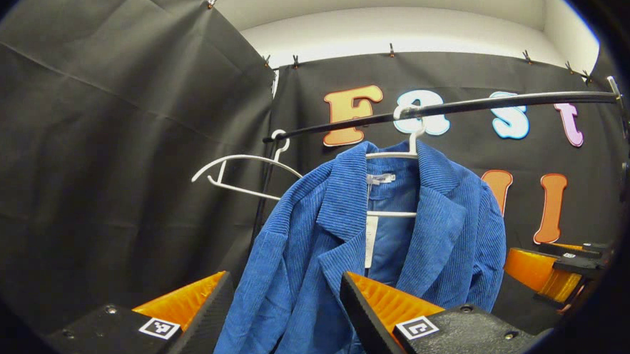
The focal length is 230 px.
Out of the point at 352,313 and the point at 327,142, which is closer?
the point at 352,313

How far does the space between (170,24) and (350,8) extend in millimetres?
2060

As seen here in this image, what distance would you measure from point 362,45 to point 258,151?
55.63 inches

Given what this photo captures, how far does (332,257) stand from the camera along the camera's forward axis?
10.82 inches

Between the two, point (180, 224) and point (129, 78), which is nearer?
point (129, 78)

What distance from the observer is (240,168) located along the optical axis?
92.3cm

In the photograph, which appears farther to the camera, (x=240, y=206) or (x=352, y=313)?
(x=240, y=206)

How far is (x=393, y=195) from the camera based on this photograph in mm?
331

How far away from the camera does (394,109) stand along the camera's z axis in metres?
0.854

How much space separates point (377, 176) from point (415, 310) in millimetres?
264

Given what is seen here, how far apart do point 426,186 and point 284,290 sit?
0.256 metres

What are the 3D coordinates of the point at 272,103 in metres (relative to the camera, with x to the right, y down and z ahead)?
(-0.219, -0.440, 1.123)

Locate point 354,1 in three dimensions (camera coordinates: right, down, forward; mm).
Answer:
(472, -1955, 1592)

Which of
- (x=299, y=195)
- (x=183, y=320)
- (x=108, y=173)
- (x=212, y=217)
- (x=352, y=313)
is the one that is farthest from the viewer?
(x=212, y=217)

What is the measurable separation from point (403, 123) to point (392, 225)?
64.4 centimetres

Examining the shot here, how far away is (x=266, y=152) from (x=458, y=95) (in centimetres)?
93.1

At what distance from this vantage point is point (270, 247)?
28.1 cm

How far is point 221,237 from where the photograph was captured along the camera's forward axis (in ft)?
2.680

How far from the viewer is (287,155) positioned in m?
1.009

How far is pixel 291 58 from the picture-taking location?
1.155m

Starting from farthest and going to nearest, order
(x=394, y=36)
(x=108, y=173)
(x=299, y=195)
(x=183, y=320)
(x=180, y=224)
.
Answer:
(x=394, y=36) > (x=180, y=224) > (x=108, y=173) > (x=299, y=195) > (x=183, y=320)

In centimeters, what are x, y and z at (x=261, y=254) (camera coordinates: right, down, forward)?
(-6.7, 11.6, 27.6)

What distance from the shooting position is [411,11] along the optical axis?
1.443 meters
